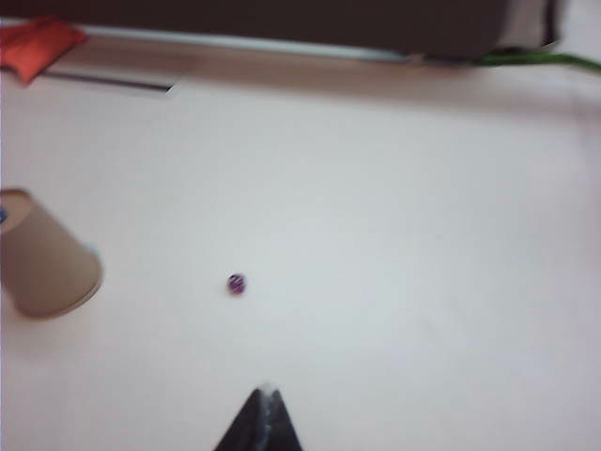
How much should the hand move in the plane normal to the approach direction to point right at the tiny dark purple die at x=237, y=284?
left 2.1 inches, down 5.8 inches
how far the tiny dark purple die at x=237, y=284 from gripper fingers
10.4 inches
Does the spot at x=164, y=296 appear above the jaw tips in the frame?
yes
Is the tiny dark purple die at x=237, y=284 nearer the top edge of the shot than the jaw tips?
yes
